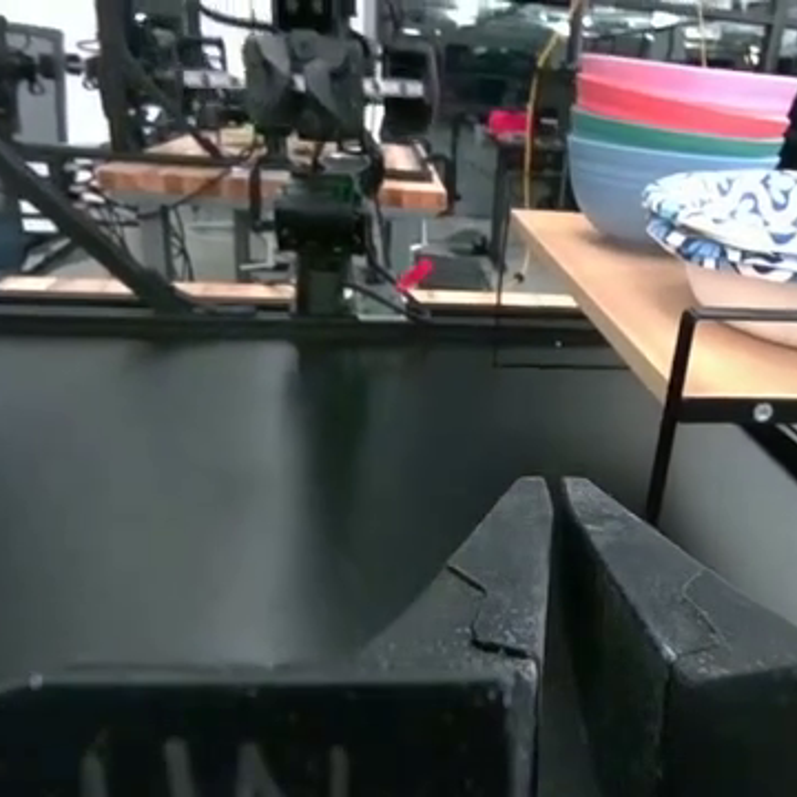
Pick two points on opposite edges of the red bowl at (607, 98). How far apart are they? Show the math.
Physical size ~ 13.4 cm
Opposite edges: (579, 92), (780, 136)
Size in the image = sqrt((780 - 579)**2 + (136 - 92)**2) = 206 px
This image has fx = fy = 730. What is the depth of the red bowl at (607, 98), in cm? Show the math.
Depth = focal length * physical size / size in the image = 730 * 13.4 / 206 = 47.5 cm
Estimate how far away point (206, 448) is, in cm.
50.6
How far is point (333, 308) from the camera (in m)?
0.714
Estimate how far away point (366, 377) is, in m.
0.643
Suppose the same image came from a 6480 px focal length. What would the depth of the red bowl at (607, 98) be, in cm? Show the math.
Depth = focal length * physical size / size in the image = 6480 * 13.4 / 206 = 421.5 cm
